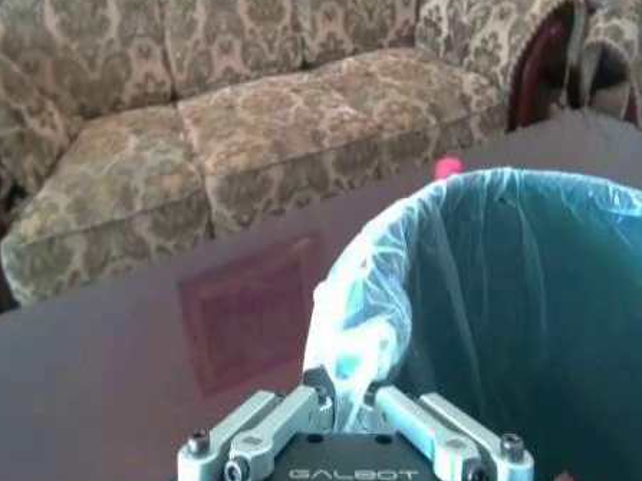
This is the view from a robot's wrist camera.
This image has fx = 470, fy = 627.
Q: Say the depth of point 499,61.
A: 1679 mm
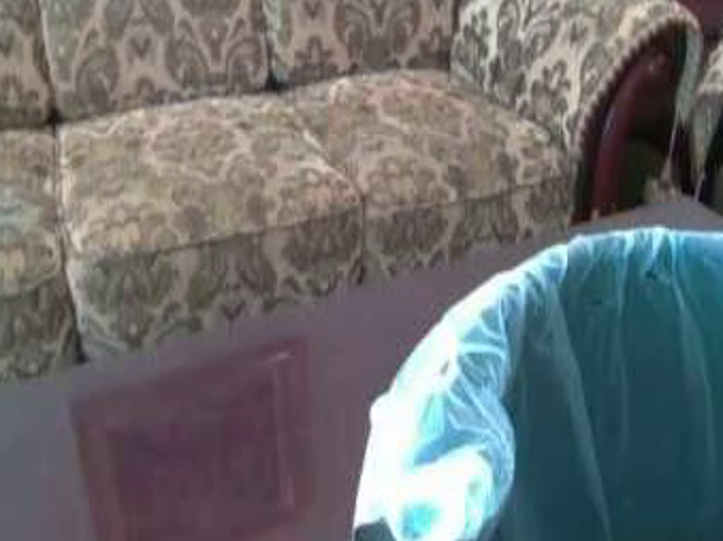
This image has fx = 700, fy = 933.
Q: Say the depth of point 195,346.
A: 948 mm
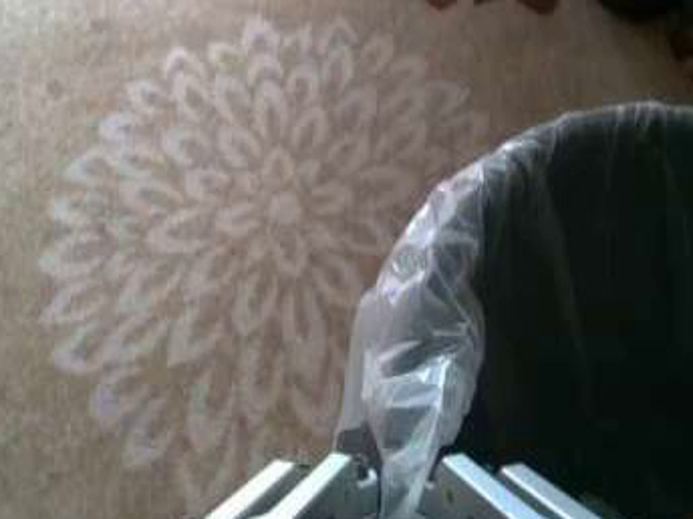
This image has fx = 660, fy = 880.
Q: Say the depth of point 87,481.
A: 535 mm
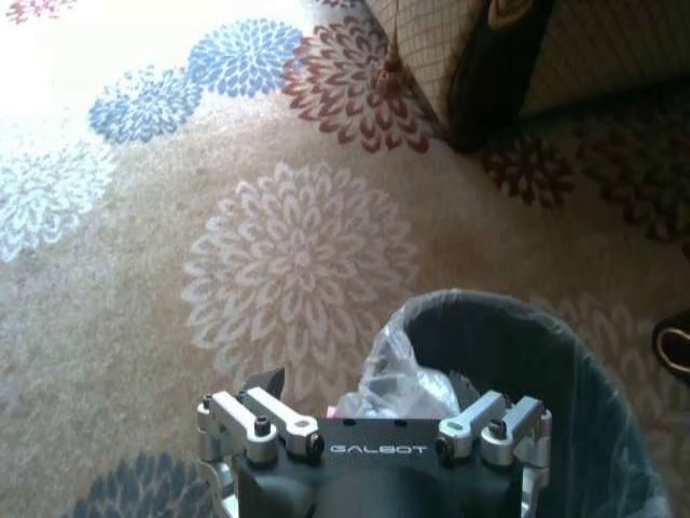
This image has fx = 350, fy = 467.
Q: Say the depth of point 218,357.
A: 619 mm
